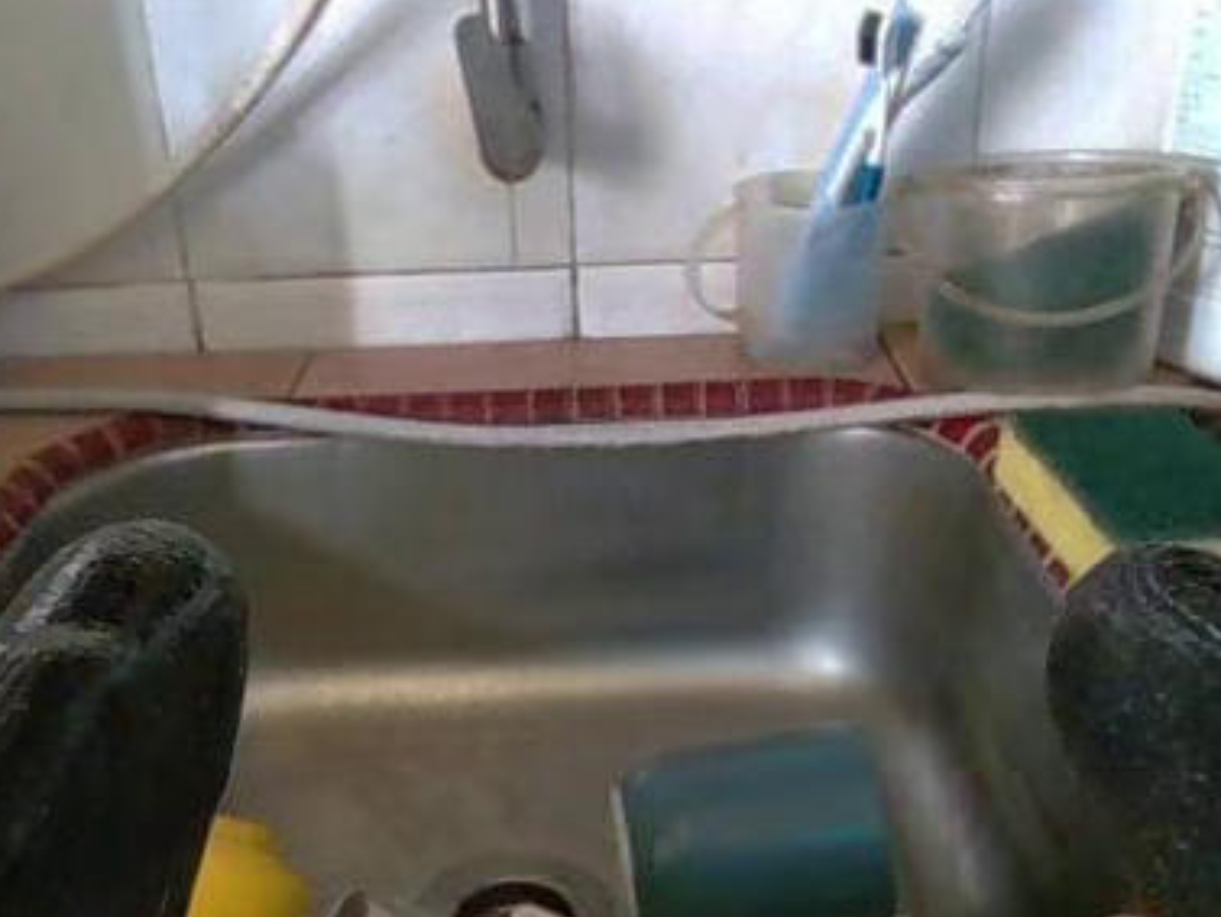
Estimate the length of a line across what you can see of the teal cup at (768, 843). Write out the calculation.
True size: about 9.4 cm
Opposite edges: (624, 864), (887, 827)
Apparent size = sqrt((887 - 624)^2 + (864 - 827)^2) = 266 px
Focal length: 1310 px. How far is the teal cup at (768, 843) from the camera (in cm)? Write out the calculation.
Depth = focal length * true size / apparent size = 1310 * 9.4 / 266 = 46.3 cm
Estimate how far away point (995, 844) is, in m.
0.48
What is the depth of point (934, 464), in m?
0.54
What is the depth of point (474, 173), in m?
0.61
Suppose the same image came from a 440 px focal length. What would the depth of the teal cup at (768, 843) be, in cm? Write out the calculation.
Depth = focal length * true size / apparent size = 440 * 9.4 / 266 = 15.5 cm
